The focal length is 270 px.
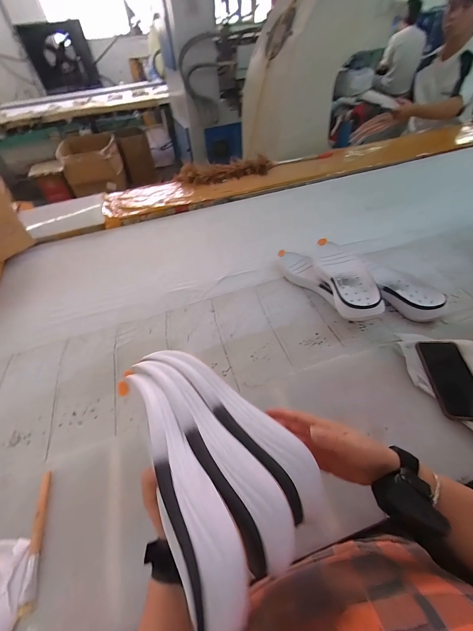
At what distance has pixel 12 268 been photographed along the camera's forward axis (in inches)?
34.17

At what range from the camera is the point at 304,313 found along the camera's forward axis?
27.53 inches

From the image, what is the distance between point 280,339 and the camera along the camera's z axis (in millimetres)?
656

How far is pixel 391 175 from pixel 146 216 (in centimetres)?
88.3

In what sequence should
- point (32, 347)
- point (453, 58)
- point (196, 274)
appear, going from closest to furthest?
point (32, 347), point (196, 274), point (453, 58)

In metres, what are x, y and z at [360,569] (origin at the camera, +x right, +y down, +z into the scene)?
(0.130, 0.266, 0.283)

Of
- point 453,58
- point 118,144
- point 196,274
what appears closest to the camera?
point 196,274

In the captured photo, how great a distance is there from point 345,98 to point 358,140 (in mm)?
308

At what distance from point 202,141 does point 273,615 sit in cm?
249.1

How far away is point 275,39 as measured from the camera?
109.5 centimetres

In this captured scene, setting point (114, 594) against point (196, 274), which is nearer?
point (114, 594)

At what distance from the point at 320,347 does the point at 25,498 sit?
621 mm

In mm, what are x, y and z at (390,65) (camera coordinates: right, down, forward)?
(1109, -1802, 1955)

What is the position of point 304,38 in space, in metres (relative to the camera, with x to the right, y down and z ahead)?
(0.249, -1.017, 0.996)

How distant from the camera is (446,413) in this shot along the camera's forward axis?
46.5 centimetres

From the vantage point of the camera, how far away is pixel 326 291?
0.693 m

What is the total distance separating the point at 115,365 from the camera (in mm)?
630

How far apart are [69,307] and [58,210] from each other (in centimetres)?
53.5

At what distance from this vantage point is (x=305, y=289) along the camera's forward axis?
74.4cm

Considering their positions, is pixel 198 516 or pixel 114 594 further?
pixel 114 594

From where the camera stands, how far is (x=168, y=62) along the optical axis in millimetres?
1868

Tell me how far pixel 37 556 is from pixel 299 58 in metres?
1.559

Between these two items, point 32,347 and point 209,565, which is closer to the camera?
point 209,565
